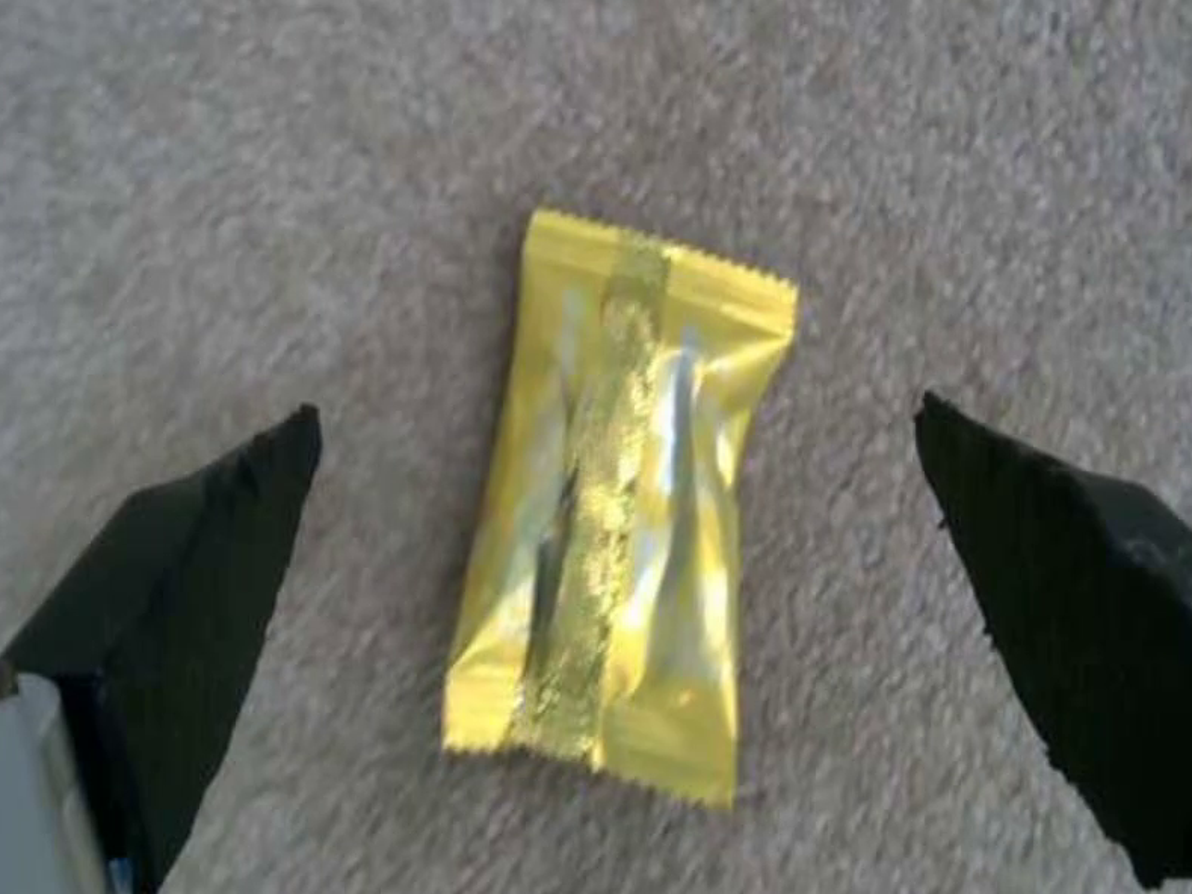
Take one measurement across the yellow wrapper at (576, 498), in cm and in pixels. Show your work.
True span ≈ 4.9 cm
Opposite edges: (487, 482), (737, 527)
Span in the image = √((737 − 487)² + (527 − 482)²) = 254 px
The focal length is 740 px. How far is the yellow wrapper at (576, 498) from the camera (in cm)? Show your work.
Distance from the camera = focal length × true span ÷ span in the image = 740 × 4.9 ÷ 254 = 14.3 cm
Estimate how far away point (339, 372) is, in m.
0.149
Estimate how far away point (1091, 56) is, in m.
0.153
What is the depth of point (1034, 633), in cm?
10.1
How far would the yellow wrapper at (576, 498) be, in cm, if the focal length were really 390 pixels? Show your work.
Distance from the camera = focal length × true span ÷ span in the image = 390 × 4.9 ÷ 254 = 7.5 cm
